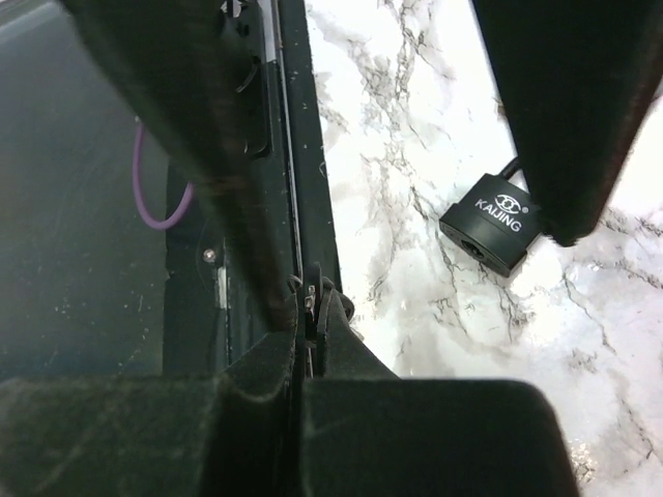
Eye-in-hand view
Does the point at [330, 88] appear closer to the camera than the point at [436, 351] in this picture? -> no
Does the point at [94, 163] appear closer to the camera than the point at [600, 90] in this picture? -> no
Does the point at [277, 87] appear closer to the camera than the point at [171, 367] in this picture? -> no
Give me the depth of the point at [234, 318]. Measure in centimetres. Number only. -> 33
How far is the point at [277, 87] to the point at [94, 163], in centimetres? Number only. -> 23
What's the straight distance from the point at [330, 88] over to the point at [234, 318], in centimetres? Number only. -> 22
